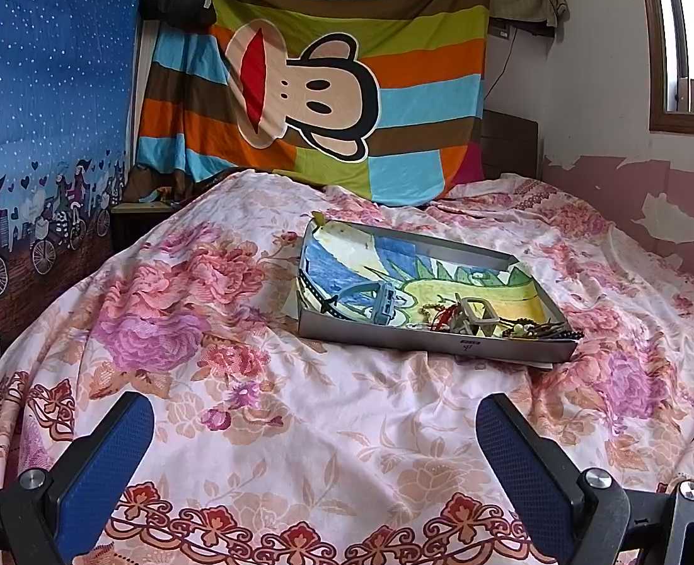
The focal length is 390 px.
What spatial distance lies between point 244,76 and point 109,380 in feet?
4.829

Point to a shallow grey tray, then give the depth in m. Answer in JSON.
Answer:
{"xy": [439, 345], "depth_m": 0.396}

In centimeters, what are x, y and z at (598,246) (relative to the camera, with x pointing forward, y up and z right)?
(108.2, 11.8, 83.2)

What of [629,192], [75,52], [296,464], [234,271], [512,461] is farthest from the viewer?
[629,192]

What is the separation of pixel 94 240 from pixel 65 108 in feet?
1.448

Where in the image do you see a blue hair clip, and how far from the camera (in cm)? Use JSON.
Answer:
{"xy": [385, 301], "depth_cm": 39.6}

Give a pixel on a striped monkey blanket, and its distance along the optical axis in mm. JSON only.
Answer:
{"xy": [322, 85], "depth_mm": 1544}

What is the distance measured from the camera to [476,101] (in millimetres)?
1513

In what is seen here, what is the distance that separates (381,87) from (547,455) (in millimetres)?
1752

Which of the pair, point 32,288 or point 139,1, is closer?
point 32,288

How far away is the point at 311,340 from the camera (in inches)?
15.21

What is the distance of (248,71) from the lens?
4.590 feet

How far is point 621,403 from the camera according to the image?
335 mm

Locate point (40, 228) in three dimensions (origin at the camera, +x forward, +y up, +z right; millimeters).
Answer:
(720, 134, -740)

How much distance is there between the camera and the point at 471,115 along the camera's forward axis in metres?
1.510

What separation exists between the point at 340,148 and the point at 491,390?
1.273m

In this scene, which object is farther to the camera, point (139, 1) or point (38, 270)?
point (139, 1)

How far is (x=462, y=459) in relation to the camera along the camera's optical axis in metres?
0.235

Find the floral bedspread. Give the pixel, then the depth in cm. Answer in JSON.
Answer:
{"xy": [297, 415], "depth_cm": 27.9}

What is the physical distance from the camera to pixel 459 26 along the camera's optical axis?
1.531 meters

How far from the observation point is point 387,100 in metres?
1.561
